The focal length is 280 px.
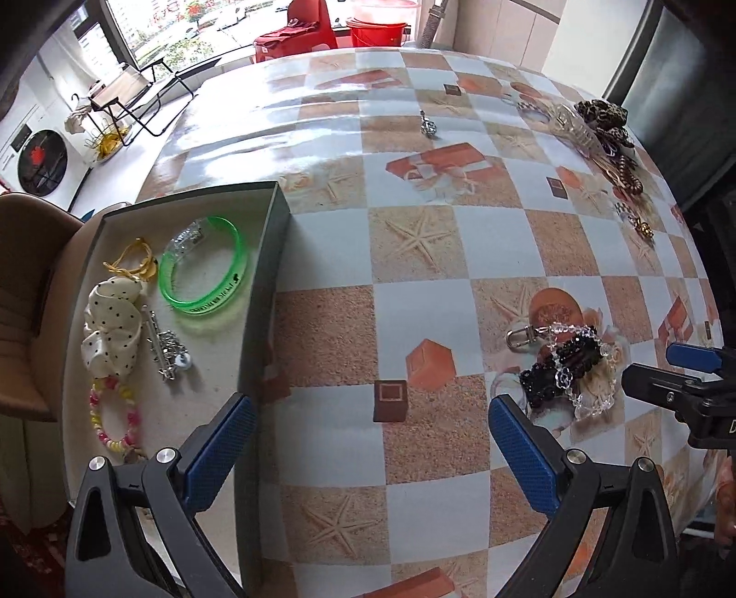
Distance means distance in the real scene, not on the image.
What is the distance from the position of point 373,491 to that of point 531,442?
0.368ft

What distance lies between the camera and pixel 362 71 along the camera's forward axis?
270 mm

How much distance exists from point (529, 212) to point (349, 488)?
248mm

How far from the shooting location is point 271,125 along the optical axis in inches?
9.56

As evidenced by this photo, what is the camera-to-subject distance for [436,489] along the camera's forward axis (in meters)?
0.147

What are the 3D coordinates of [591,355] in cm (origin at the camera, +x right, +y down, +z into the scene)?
(15.9, 3.0, 15.8)

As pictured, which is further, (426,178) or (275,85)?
(275,85)

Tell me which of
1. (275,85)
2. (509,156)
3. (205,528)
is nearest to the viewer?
(205,528)

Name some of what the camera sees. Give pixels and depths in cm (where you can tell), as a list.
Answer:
- green bangle [207,267]
- brown chair [27,294]
- pink-yellow bead bracelet [115,419]
- dark box [258,294]: 15.8 cm
- silver chain [168,345]
- dotted scrunchie [112,326]

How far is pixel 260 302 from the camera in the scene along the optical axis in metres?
0.162

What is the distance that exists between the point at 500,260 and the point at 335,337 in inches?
5.12

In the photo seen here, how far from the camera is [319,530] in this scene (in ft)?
0.458

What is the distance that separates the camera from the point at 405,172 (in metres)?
0.216

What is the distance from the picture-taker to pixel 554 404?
0.159m

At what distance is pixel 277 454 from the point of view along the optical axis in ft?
0.508

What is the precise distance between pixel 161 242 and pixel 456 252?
0.248 metres

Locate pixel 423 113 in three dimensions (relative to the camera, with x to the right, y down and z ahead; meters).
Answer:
(0.055, -0.212, 0.242)

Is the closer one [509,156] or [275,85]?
[509,156]
